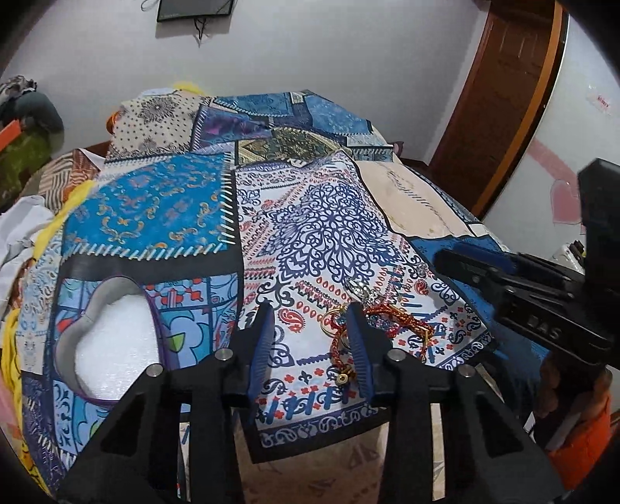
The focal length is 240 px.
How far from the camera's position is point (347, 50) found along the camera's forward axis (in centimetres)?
109.9

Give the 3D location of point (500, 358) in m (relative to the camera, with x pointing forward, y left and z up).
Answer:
(0.113, -0.132, -0.076)

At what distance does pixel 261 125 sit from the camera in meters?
0.581

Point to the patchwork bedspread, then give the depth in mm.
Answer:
(154, 202), 231 mm

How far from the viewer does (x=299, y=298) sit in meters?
0.154

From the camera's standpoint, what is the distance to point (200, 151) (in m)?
0.381

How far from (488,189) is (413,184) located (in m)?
0.993

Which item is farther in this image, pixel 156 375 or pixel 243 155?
pixel 243 155

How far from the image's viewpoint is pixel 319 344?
0.448ft

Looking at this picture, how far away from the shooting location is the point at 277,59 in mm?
1047

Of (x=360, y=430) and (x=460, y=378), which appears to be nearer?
(x=460, y=378)

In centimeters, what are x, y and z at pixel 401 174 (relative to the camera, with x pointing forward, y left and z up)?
(39.1, -16.2, 13.6)

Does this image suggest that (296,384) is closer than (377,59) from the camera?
Yes

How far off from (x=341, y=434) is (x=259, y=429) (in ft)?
0.130

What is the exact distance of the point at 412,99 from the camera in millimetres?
1501

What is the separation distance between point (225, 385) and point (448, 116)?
240.2cm

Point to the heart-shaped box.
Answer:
(108, 349)

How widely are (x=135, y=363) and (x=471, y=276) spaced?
23.5 cm

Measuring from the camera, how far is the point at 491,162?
51.36 inches
